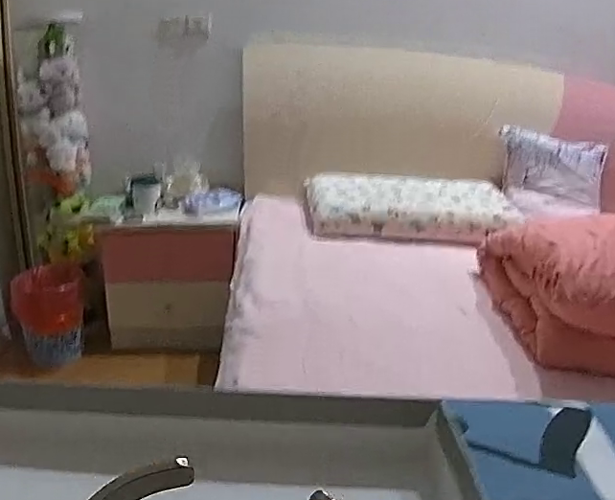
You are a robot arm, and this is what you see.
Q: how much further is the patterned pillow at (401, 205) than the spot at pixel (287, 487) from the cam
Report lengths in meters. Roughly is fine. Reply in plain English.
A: Close to 1.5 m.
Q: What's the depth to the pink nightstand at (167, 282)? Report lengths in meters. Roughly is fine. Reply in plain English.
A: 1.9 m.
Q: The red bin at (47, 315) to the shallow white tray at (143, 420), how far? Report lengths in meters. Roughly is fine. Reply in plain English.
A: That's roughly 1.7 m.
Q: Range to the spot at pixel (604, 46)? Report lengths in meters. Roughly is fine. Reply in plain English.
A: I'd say 2.0 m.
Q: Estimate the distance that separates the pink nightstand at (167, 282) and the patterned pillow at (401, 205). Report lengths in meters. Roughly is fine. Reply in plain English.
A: I'd say 0.8 m.
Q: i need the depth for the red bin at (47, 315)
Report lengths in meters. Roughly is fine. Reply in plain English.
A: Roughly 1.8 m.
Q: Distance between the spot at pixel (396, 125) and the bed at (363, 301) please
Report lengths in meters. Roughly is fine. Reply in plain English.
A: Roughly 1.0 m.
